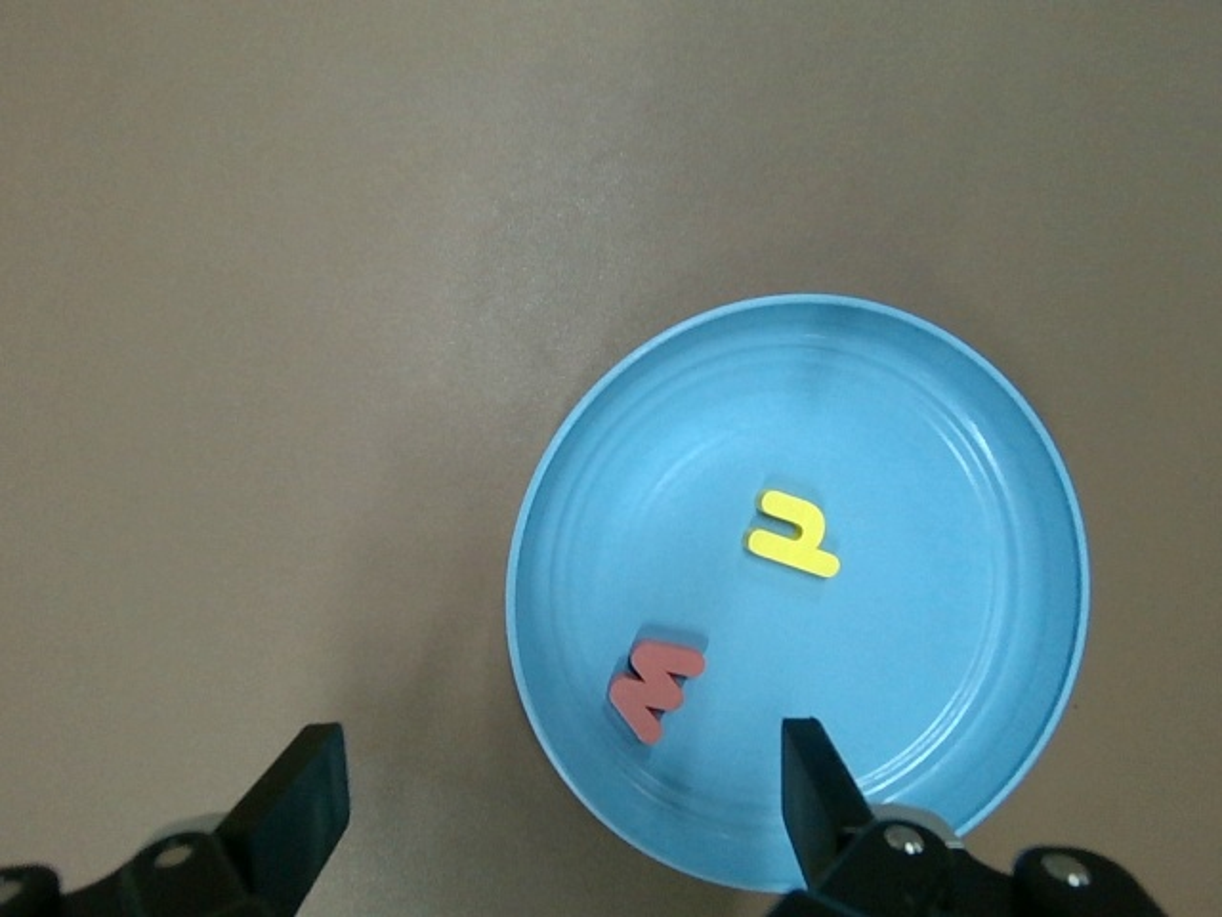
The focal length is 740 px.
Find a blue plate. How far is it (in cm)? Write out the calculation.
Pixel: (936, 654)
Opposite edges: (516, 676), (1071, 493)
Apparent size = √((1071 - 516)² + (676 - 493)²) = 584 px
Physical size ≈ 19.5 cm
Depth = focal length · physical size / apparent size = 740 · 19.5 / 584 = 24.7 cm
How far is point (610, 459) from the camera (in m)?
0.250
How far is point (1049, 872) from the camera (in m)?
0.095
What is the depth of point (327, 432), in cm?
25.2
